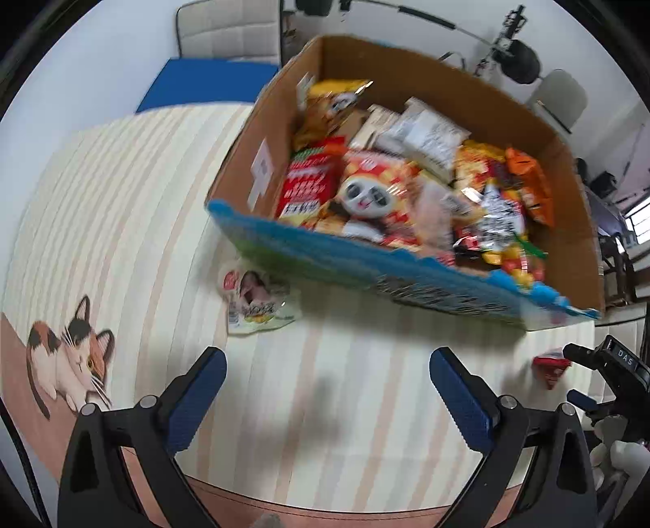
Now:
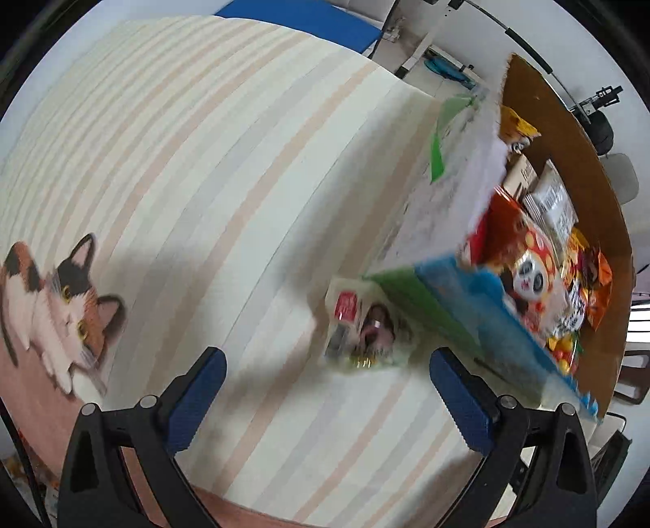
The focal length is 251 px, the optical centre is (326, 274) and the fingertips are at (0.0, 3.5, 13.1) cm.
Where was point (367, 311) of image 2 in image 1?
[241, 278]
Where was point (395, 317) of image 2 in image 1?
[266, 277]
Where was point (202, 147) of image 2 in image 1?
[138, 217]
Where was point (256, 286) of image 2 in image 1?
[183, 295]
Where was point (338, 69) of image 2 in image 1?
[214, 126]
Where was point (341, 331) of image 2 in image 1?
[232, 300]
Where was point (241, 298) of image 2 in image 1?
[176, 306]
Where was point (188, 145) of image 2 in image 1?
[132, 217]
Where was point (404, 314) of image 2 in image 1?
[279, 274]
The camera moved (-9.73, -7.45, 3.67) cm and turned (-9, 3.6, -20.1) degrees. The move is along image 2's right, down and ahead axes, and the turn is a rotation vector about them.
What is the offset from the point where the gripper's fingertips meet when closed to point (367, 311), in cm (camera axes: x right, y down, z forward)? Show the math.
Same point in image 1: (241, 278)
Lens distortion: small
With the camera's turn undone = (241, 278) rotated by (9, -3.6, 20.1) degrees = (232, 205)
Parallax in x = 232 - 367 = -135 px
Pixels from centre = 232 - 326 = -94 px
Depth = (focal length × move right - pixels from centre × move ahead) / parallax = (251 × (-9.73) - (-94) × 3.67) / (-135) = (-2442.23 - (-344.98)) / (-135) = -2097.25 / (-135) = 15.5 cm
Right of the camera = (x - centre x) × depth / focal length = (367 - 326) × 15.5 / 251 = 2.5 cm
Down from the camera = (y - centre y) × depth / focal length = (311 - 274) × 15.5 / 251 = 2.3 cm
From the fingertips = (right, down, depth) - fingertips = (2.5, 2.3, 15.5) - (0.0, 3.5, 13.1) = (2.5, -1.2, 2.4) cm
Would closing now pinch that exact spot? no
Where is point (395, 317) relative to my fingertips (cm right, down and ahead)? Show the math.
Same point in image 1: (266, 277)
Lens distortion: small
With the camera's turn undone = (266, 277) rotated by (9, -3.6, 20.1) degrees = (258, 213)
Parallax in x = 258 - 395 = -137 px
Pixels from centre = 258 - 326 = -68 px
Depth = (focal length × move right - pixels from centre × move ahead) / parallax = (251 × (-9.73) - (-68) × 3.67) / (-137) = (-2442.23 - (-249.56)) / (-137) = -2192.67 / (-137) = 16.0 cm
Right of the camera ≈ 4.6 cm
Down from the camera ≈ 2.9 cm
From the fingertips = (right, down, depth) - fingertips = (4.6, 2.9, 16.0) - (0.0, 3.5, 13.1) = (4.6, -0.6, 2.9) cm
Would closing now pinch that exact spot? no
